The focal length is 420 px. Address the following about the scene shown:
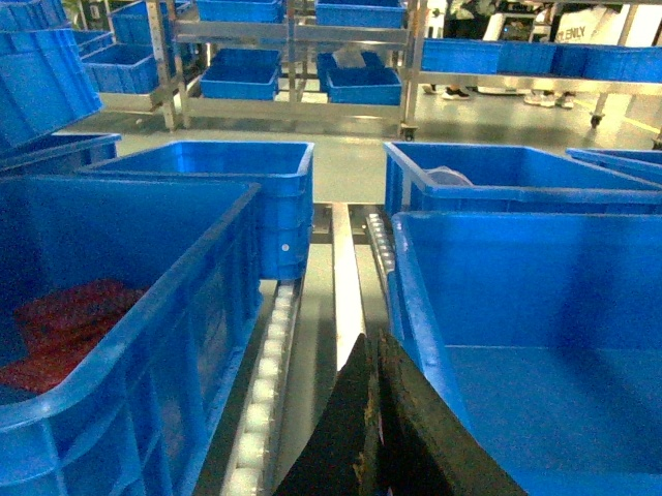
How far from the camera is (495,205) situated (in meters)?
0.539

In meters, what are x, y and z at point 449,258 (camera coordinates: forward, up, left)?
(0.438, -0.001, -0.113)

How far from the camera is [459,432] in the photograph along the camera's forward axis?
0.223ft

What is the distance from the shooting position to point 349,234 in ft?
2.645

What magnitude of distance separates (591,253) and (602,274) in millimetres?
29

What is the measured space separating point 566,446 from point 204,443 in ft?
1.011

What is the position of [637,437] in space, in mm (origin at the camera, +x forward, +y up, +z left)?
(372, -162, -266)

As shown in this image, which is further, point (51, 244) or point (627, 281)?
point (51, 244)

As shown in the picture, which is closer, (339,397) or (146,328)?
(339,397)

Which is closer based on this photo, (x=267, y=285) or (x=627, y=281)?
(x=627, y=281)

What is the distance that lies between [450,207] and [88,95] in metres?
0.798

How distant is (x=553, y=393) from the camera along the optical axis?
0.417m

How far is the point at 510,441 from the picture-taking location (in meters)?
0.369

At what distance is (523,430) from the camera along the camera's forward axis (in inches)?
14.90

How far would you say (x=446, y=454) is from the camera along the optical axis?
65mm

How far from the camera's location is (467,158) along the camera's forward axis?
96.8 cm

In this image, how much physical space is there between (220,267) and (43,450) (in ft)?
0.769

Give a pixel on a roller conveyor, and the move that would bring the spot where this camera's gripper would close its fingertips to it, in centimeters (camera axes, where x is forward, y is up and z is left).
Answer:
(271, 351), offset (38.2, -8.7, 8.9)
